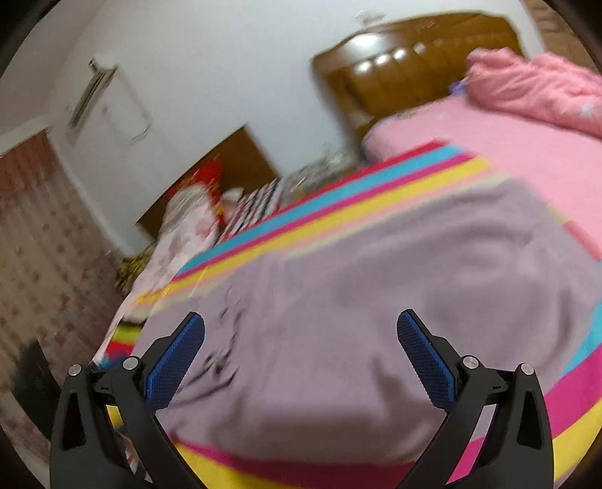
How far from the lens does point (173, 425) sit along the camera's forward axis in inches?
7.18

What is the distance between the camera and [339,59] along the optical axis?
1048 mm

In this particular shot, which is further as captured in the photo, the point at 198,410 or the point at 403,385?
the point at 198,410

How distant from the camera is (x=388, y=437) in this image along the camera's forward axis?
10.2cm

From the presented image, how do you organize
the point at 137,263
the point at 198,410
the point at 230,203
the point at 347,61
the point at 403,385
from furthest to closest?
1. the point at 137,263
2. the point at 230,203
3. the point at 347,61
4. the point at 198,410
5. the point at 403,385

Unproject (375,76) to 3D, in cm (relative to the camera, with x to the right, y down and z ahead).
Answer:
(43.0, -102.8, 104.6)

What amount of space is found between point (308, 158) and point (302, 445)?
165.2 cm

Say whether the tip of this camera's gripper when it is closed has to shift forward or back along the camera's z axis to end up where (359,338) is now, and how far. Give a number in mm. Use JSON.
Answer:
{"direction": "forward", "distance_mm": 41}

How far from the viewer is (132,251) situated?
2.179 m

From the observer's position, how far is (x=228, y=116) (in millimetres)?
1401

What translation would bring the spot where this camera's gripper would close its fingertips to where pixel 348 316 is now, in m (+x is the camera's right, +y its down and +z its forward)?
(0.039, 0.021, 0.064)

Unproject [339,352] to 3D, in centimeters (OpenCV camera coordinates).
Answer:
(2.9, 8.1, 16.9)

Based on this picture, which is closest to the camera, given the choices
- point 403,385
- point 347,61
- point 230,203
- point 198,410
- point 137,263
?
point 403,385

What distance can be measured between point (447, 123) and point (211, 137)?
1528mm

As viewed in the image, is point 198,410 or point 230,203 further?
point 230,203

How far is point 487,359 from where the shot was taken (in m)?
0.099

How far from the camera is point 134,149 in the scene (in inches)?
59.64

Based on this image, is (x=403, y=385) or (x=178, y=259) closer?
(x=403, y=385)

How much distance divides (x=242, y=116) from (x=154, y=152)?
0.860 meters

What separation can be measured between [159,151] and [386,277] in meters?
2.038

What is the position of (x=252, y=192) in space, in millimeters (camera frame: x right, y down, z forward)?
(-385, -444, 1709)

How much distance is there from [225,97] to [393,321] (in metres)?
1.725

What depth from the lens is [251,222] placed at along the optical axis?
4.073 feet

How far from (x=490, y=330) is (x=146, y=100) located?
7.286 feet

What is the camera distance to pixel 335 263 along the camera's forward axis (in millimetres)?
257

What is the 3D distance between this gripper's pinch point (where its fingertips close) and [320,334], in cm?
7.7

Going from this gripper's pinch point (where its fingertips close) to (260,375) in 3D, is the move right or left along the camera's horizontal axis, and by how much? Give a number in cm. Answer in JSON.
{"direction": "left", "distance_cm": 4.0}
